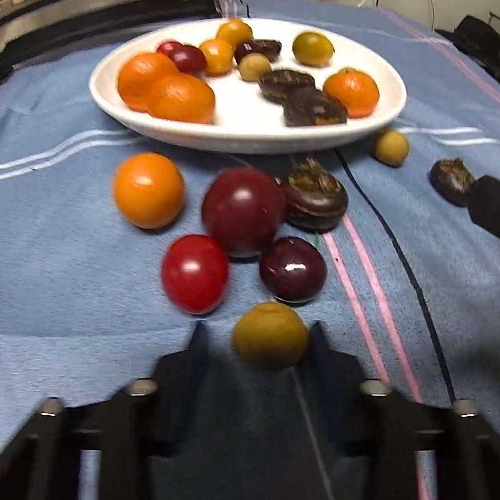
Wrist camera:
Hey, how would you shift the dark red plum @ (242,211) so it ends up where the yellow-green longan @ (269,335) is? Use the camera's left/right, up/down and forward/back.
A: right: 10 mm / down: 46 mm / back: 22 mm
B: right: 10 mm / up: 46 mm / back: 22 mm
A
In camera terms, the target is the dark red plum @ (242,211): what left/right, up/down and forward/back move should the white plate @ (386,97) make to get there?
A: right: 108 mm / down: 105 mm / back: 78 mm
B: left: 108 mm / up: 105 mm / back: 78 mm
C: left: 108 mm / down: 105 mm / back: 78 mm
D: right: 108 mm / up: 105 mm / back: 78 mm
C
To land on the white plate @ (386,97), should the red cherry tomato @ (194,274) move up or down on screen?
A: down
B: up
B
Compared with 70 mm, is the yellow-green longan wider?
A: Yes
B: No
B
Given that the red cherry tomato @ (194,274) won't move, must the white plate @ (386,97) go left or right to reach it?
A: left
B: right
A
If the gripper fingers can only open to 12 mm, is the red cherry tomato @ (194,274) narrow enough to fit between them?
A: Yes
B: No
B
To get to the white plate @ (386,97), which way along the depth axis does the red cherry tomato @ (194,274) move, closer to the camera or farther from it?
A: closer
B: farther
B
